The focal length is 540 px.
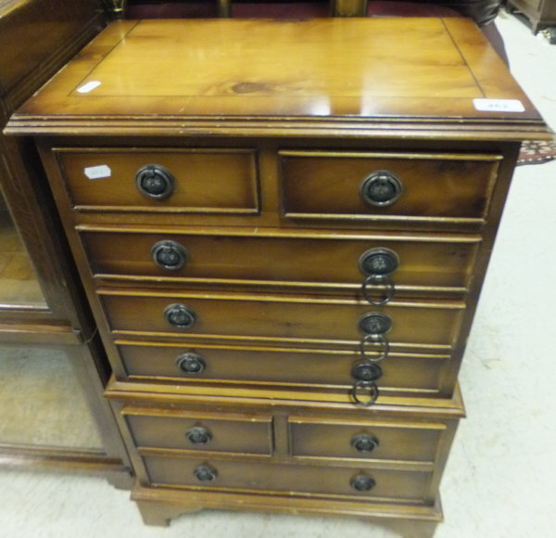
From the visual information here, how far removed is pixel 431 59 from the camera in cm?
76

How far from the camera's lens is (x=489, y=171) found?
0.65m

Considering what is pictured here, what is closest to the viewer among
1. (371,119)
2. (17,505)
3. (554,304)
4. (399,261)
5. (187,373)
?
(371,119)

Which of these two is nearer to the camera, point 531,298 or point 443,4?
point 443,4

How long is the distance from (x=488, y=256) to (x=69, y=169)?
561 mm

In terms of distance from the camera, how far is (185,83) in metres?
0.72

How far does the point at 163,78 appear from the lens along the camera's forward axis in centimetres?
74

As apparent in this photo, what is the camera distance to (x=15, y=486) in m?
1.23

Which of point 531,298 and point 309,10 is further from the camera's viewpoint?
point 531,298

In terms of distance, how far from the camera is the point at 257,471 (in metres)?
1.06

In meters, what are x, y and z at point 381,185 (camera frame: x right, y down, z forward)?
(0.13, -0.10, 0.67)

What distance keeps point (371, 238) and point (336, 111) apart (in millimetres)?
175

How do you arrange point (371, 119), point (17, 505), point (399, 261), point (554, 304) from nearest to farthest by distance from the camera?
point (371, 119), point (399, 261), point (17, 505), point (554, 304)

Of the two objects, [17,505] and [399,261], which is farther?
[17,505]

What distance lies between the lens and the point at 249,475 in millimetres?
1068

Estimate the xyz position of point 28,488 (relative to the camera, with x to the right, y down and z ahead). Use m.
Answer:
(-0.56, 0.49, 1.22)

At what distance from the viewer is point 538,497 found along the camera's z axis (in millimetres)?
1165

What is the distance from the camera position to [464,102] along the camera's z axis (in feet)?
2.13

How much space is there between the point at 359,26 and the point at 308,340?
520mm

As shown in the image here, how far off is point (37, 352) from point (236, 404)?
408 millimetres

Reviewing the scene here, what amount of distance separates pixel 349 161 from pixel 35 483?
1056 millimetres

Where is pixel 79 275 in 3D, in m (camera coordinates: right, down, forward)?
(-0.32, 0.01, 0.88)

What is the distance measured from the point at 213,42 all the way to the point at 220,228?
1.05 ft
